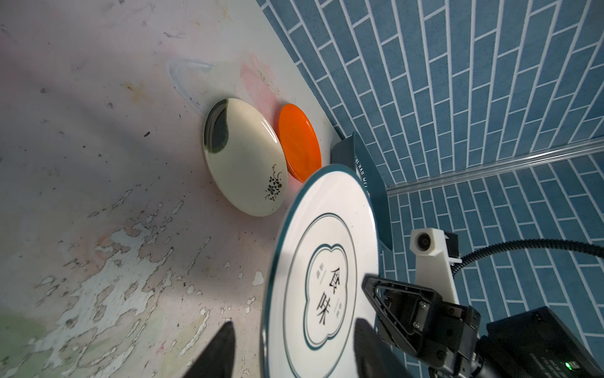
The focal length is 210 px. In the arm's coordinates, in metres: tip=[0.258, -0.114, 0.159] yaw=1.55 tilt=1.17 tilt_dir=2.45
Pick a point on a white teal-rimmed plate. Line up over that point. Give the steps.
White teal-rimmed plate: pixel (326, 251)
Going straight down, the gripper lands at: (280, 328)
Offset right in the image ≈ 0.057 m
Offset up in the image ≈ 0.040 m
Image right, in the arm's axes = (cos(yaw), sin(yaw)) = (cos(1.55), sin(1.55)) = (0.021, 1.000)
Image up, in the arm's axes = (-sin(yaw), cos(yaw)) = (-1.000, 0.021)
Move = offset right × image right + offset up × image up = 0.057 × (0.021, 1.000) + 0.040 × (-1.000, 0.021) = (-0.039, 0.058) m
Target = tip + move = (0.258, -0.114) + (-0.039, 0.058) = (0.219, -0.056) m
Distance to move = √((-0.039)² + 0.058²) = 0.070 m
Already lined up (within 0.02 m)? 0.070 ≥ 0.02, so no
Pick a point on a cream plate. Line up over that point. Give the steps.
Cream plate: pixel (242, 146)
Going straight down, the gripper lands at: (280, 328)
Offset right in the image ≈ 0.086 m (measured in the arm's xy plane; from this camera angle, the point appears left of the landing spot)
Offset up in the image ≈ 0.193 m
Image right, in the arm's axes = (cos(yaw), sin(yaw)) = (cos(1.55), sin(1.55)) = (0.021, 1.000)
Image up, in the arm's axes = (-sin(yaw), cos(yaw)) = (-1.000, 0.021)
Move = offset right × image right + offset up × image up = 0.086 × (0.021, 1.000) + 0.193 × (-1.000, 0.021) = (-0.191, 0.090) m
Target = tip + move = (0.258, -0.114) + (-0.191, 0.090) = (0.067, -0.024) m
Distance to move = √((-0.191)² + 0.090²) = 0.211 m
Already lined up (within 0.02 m)? 0.211 ≥ 0.02, so no
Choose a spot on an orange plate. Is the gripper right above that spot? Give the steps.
Orange plate: pixel (296, 133)
Going straight down, the gripper lands at: (280, 328)
Offset right in the image ≈ 0.216 m
Offset up in the image ≈ 0.293 m
Image right, in the arm's axes = (cos(yaw), sin(yaw)) = (cos(1.55), sin(1.55)) = (0.021, 1.000)
Image up, in the arm's axes = (-sin(yaw), cos(yaw)) = (-1.000, 0.021)
Move = offset right × image right + offset up × image up = 0.216 × (0.021, 1.000) + 0.293 × (-1.000, 0.021) = (-0.288, 0.222) m
Target = tip + move = (0.258, -0.114) + (-0.288, 0.222) = (-0.030, 0.108) m
Distance to move = √((-0.288)² + 0.222²) = 0.364 m
Lined up (within 0.02 m)? 0.364 ≥ 0.02, so no
